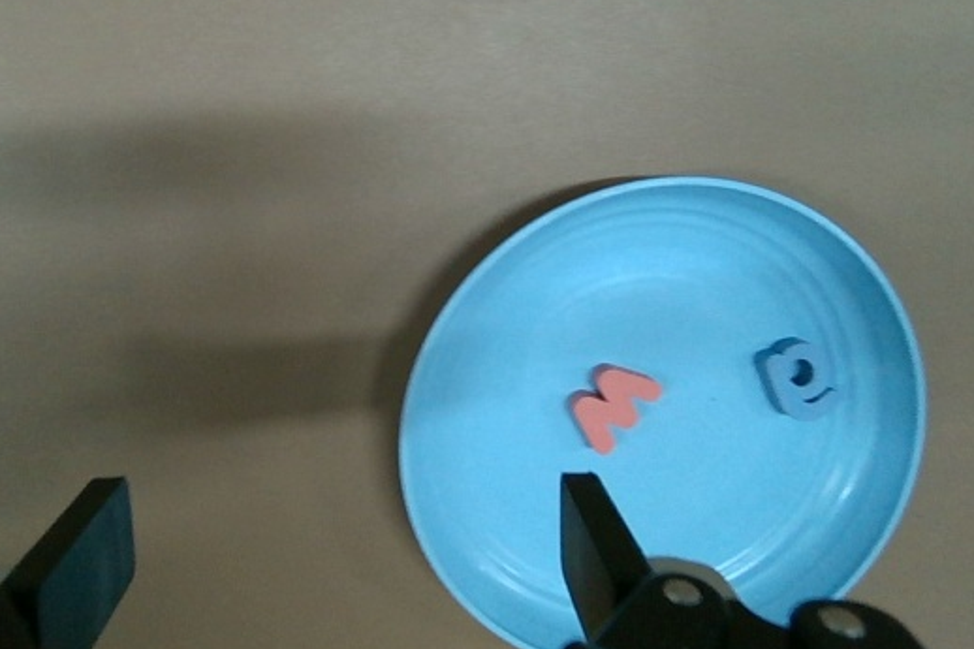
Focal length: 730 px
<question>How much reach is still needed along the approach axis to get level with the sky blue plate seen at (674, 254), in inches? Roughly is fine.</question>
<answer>It's 5in.</answer>
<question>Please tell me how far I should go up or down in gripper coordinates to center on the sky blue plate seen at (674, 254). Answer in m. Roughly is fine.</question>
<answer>It's 0.03m up in the gripper's frame.</answer>
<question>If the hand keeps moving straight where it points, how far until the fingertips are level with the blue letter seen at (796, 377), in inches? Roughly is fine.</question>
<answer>About 5in along the axis.</answer>
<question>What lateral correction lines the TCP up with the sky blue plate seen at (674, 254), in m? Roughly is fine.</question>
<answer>Should be 0.12m right.</answer>
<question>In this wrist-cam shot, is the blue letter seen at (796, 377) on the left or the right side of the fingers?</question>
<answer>The blue letter seen at (796, 377)? right.</answer>
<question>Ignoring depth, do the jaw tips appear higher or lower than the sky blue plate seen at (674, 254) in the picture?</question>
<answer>In the picture, the jaw tips appear lower than the sky blue plate seen at (674, 254).</answer>
